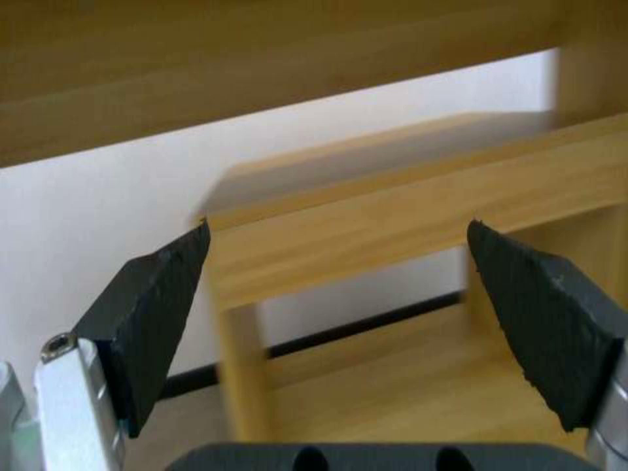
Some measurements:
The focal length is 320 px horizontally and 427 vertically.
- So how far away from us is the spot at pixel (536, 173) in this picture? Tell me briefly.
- Approximately 0.405 m.
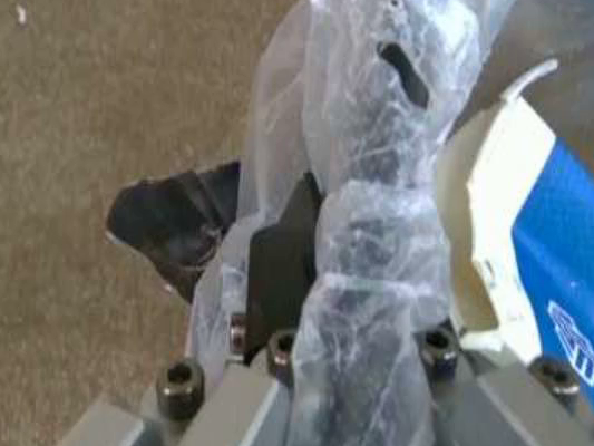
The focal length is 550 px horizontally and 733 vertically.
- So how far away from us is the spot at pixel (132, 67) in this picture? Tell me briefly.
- Approximately 0.475 m.
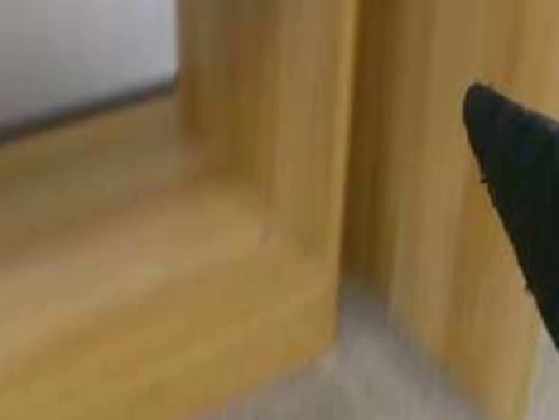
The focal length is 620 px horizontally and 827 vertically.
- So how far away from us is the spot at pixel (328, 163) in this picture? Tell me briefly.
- Approximately 0.630 m.
